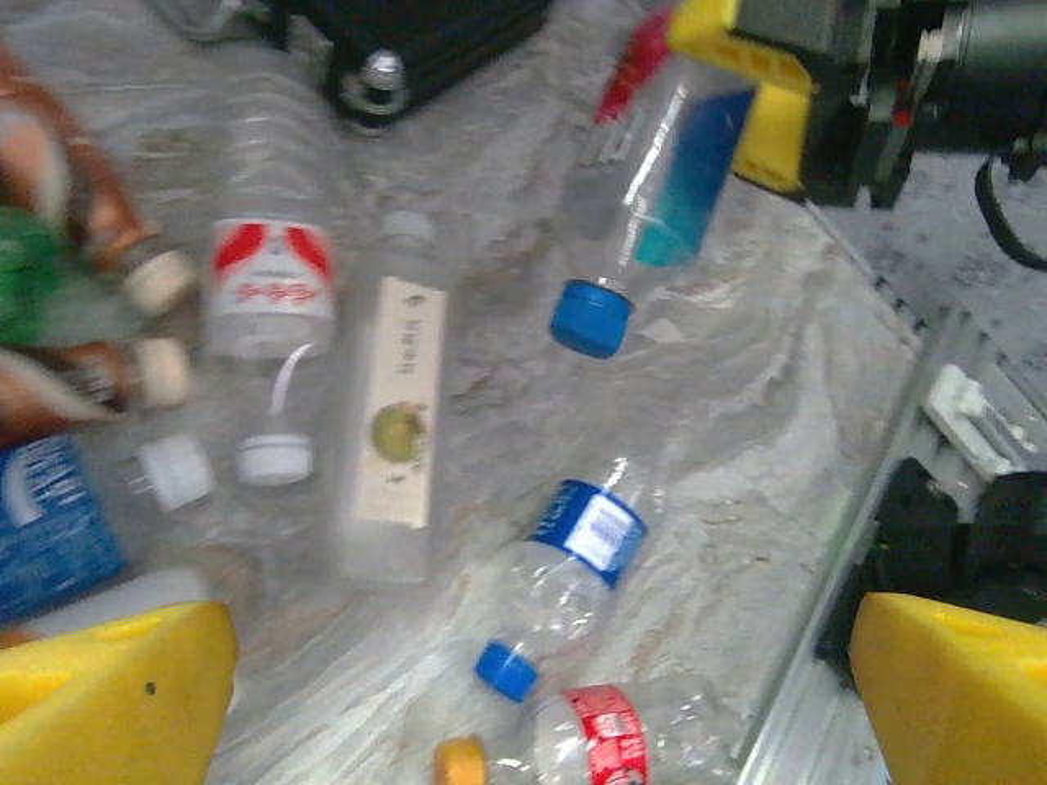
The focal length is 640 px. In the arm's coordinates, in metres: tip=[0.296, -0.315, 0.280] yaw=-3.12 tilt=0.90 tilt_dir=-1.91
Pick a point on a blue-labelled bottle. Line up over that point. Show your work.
Blue-labelled bottle: pixel (571, 566)
Where the gripper would land: (326, 640)
Offset right in the picture ≈ 0.111 m
Offset up in the picture ≈ 0.037 m
Picture right, in the arm's axes = (cos(yaw), sin(yaw)) = (cos(-3.12), sin(-3.12)) = (-1.000, -0.022)
Picture up, in the arm's axes = (-sin(yaw), cos(yaw)) = (0.022, -1.000)
Move = offset right × picture right + offset up × picture up = 0.111 × (-1.000, -0.022) + 0.037 × (0.022, -1.000) = (-0.110, -0.039) m
Target = tip + move = (0.296, -0.315) + (-0.110, -0.039) = (0.186, -0.354) m
Length of the move = √((-0.110)² + (-0.039)²) = 0.117 m
Lined up already (within 0.02 m)? 0.117 ≥ 0.02, so no
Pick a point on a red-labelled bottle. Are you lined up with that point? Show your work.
Red-labelled bottle: pixel (612, 740)
Where the gripper would land: (326, 640)
Offset right in the picture ≈ 0.129 m
Offset up in the picture ≈ -0.044 m
Picture right, in the arm's axes = (cos(yaw), sin(yaw)) = (cos(-3.12), sin(-3.12)) = (-1.000, -0.022)
Picture up, in the arm's axes = (-sin(yaw), cos(yaw)) = (0.022, -1.000)
Move = offset right × picture right + offset up × picture up = 0.129 × (-1.000, -0.022) + (-0.044) × (0.022, -1.000) = (-0.130, 0.041) m
Target = tip + move = (0.296, -0.315) + (-0.130, 0.041) = (0.166, -0.274) m
Length of the move = √((-0.130)² + 0.041²) = 0.136 m
Lined up (within 0.02 m)? 0.136 ≥ 0.02, so no
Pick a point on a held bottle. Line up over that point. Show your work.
Held bottle: pixel (653, 188)
Where the gripper would land: (326, 640)
Offset right in the picture ≈ 0.085 m
Offset up in the picture ≈ 0.167 m
Picture right, in the arm's axes = (cos(yaw), sin(yaw)) = (cos(-3.12), sin(-3.12)) = (-1.000, -0.022)
Picture up, in the arm's axes = (-sin(yaw), cos(yaw)) = (0.022, -1.000)
Move = offset right × picture right + offset up × picture up = 0.085 × (-1.000, -0.022) + 0.167 × (0.022, -1.000) = (-0.081, -0.169) m
Target = tip + move = (0.296, -0.315) + (-0.081, -0.169) = (0.215, -0.484) m
Length of the move = √((-0.081)² + (-0.169)²) = 0.187 m
Lined up already (within 0.02 m)? 0.187 ≥ 0.02, so no
